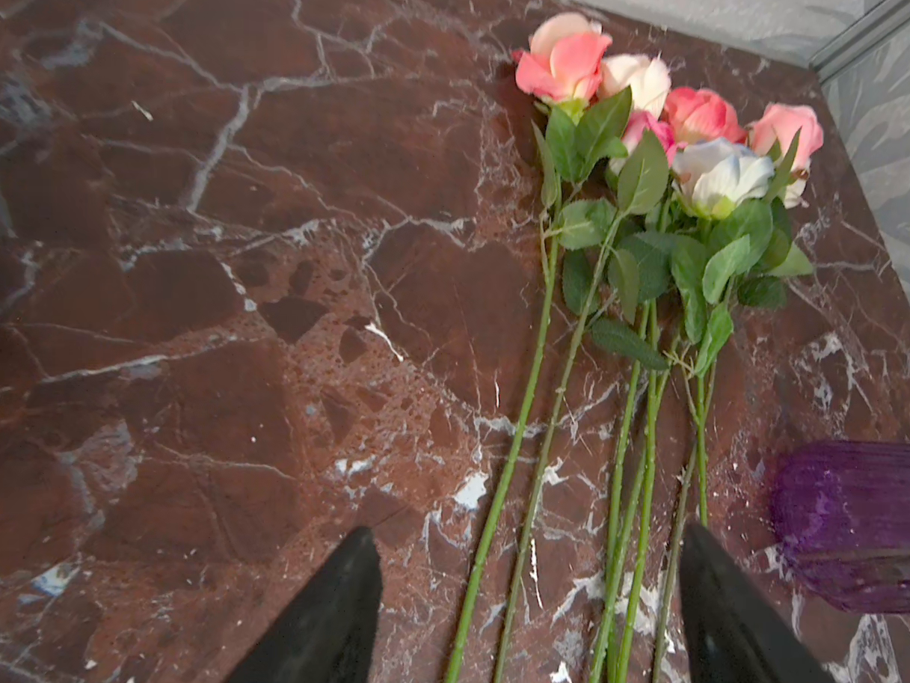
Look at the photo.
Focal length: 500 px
closer to TCP (the stem at column 548, row 257/the vase at column 907, row 528): The stem.
